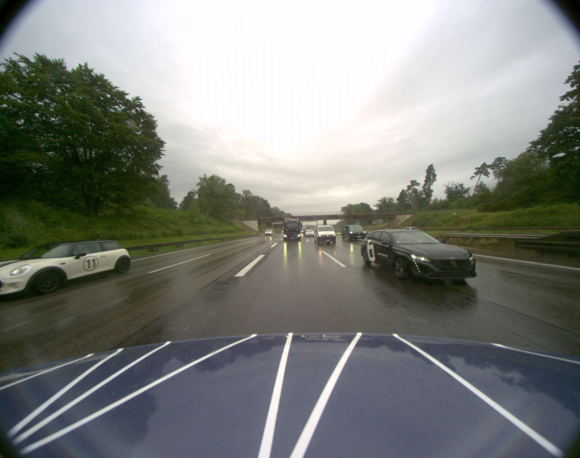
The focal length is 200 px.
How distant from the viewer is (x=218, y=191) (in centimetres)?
4944

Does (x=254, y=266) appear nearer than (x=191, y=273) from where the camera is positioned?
No

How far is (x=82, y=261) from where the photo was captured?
647cm

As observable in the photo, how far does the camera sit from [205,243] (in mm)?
26489

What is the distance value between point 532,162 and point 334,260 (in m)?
58.6

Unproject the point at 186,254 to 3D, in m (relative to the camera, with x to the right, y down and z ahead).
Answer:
(-8.08, 1.77, 15.65)

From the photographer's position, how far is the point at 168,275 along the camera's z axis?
8.21 meters

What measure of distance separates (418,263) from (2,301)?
36.9 ft

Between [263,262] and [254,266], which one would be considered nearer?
[254,266]

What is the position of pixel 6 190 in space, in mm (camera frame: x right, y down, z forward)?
(-22434, -3227, 16038)

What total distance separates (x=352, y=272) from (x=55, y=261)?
9270mm

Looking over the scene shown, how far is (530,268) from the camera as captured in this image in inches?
294

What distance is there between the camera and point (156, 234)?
2098 cm

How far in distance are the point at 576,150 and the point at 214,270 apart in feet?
189

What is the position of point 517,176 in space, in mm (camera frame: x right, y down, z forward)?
(48331, -11776, 43495)

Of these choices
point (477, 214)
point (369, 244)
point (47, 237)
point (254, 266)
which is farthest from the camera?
point (477, 214)

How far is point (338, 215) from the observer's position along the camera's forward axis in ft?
237

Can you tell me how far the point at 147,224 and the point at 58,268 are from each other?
64.5 feet

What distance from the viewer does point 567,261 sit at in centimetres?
534

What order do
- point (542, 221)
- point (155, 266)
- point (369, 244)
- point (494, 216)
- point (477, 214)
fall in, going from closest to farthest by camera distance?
point (369, 244) → point (155, 266) → point (542, 221) → point (494, 216) → point (477, 214)

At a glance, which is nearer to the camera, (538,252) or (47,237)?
(538,252)

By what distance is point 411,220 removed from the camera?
66.9m

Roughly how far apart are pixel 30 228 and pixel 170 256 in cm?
886
